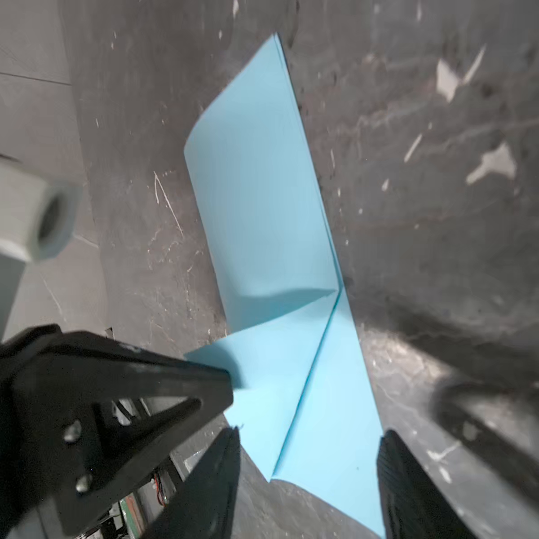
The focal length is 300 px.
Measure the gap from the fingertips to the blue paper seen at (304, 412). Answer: 6 cm.
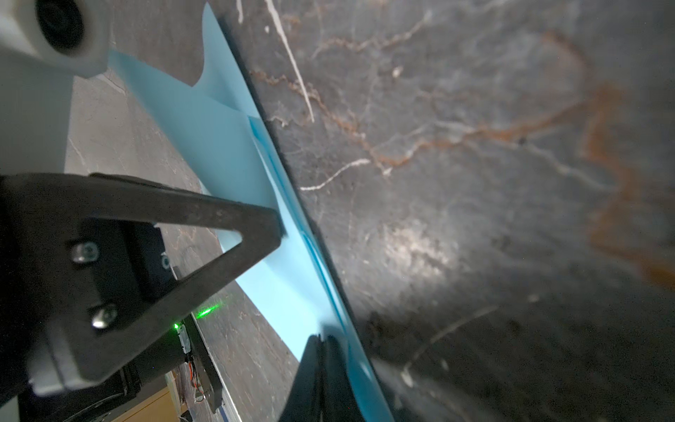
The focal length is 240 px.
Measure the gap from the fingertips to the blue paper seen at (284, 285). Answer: 3 cm.
